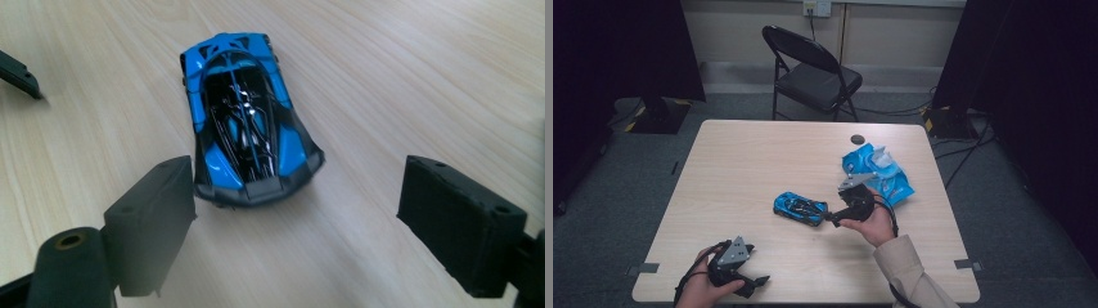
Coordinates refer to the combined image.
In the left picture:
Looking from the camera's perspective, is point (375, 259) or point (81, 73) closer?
point (375, 259)

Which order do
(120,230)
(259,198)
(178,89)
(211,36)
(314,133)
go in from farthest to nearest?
(211,36) → (178,89) → (314,133) → (259,198) → (120,230)

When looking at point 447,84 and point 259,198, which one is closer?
point 259,198

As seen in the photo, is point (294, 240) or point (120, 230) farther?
point (294, 240)

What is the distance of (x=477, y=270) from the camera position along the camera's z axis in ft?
0.217

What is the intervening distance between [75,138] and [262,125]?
0.469 feet

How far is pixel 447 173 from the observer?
0.079 m

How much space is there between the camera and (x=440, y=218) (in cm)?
7.7

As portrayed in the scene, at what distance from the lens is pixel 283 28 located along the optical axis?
24.1 cm

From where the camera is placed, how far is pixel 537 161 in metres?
0.165

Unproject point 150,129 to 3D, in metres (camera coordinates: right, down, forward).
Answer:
(-0.086, -0.017, 0.198)

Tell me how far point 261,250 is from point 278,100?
0.281ft

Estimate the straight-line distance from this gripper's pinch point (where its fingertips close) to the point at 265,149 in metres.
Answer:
0.041

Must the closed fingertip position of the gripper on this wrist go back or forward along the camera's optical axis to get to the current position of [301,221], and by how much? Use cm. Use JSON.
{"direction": "forward", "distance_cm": 4.6}

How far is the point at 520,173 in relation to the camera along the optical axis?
16.2 cm

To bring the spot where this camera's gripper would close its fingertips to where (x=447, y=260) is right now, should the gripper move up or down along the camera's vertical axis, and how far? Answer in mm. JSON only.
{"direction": "down", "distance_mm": 23}

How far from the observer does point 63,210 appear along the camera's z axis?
0.567 feet

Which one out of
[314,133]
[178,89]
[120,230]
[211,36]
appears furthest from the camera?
[211,36]

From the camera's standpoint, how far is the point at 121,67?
0.763 ft

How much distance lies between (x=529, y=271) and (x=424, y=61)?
0.188 meters

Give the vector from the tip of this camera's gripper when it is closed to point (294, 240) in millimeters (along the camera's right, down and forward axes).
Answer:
(4, 41, 41)

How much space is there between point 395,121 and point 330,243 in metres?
0.094

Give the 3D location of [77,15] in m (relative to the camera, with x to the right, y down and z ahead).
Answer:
(-0.193, -0.138, 0.276)

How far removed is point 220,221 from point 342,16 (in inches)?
7.97

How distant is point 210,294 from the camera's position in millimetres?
143

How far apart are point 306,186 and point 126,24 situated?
0.231 m

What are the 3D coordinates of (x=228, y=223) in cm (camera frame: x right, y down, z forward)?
(-2.5, 4.1, 16.0)
